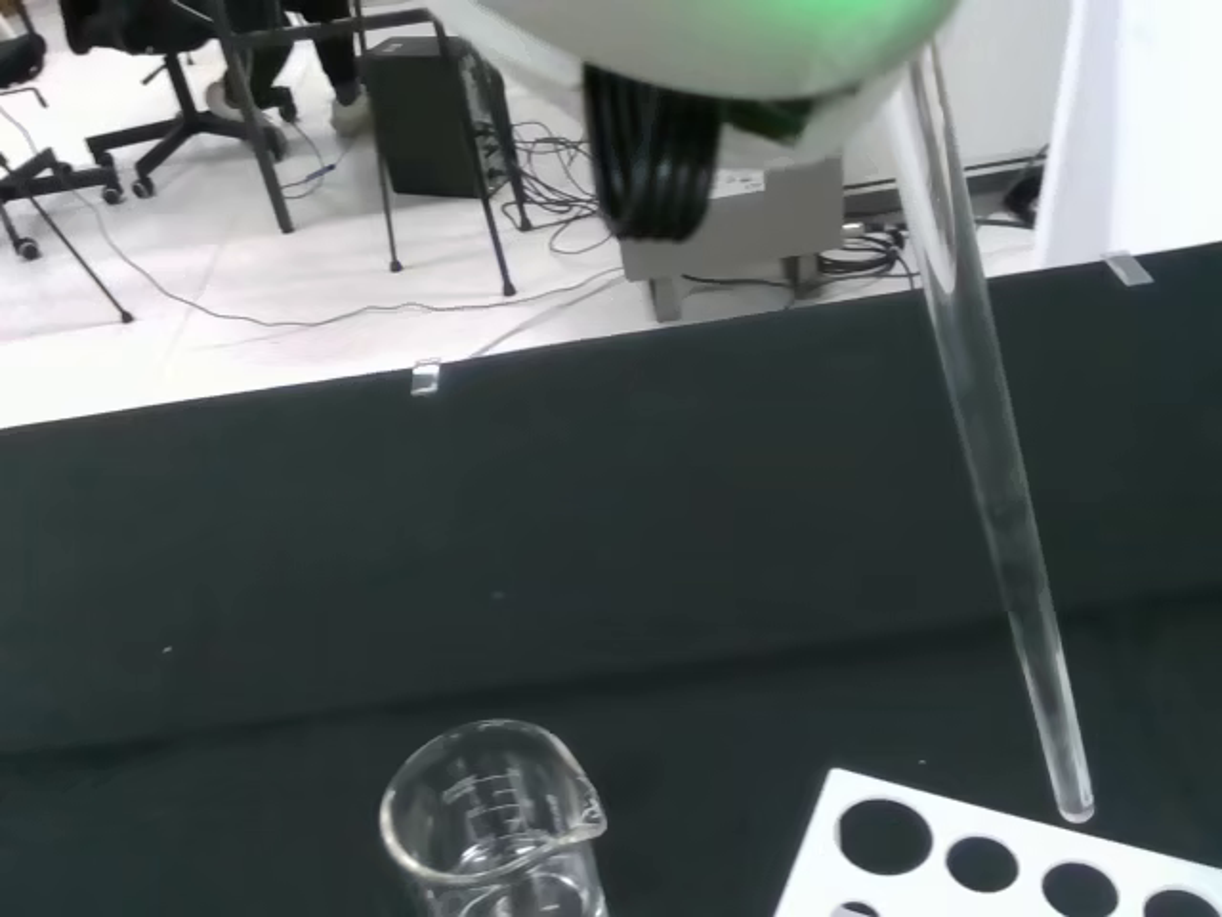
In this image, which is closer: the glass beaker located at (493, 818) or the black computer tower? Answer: the glass beaker
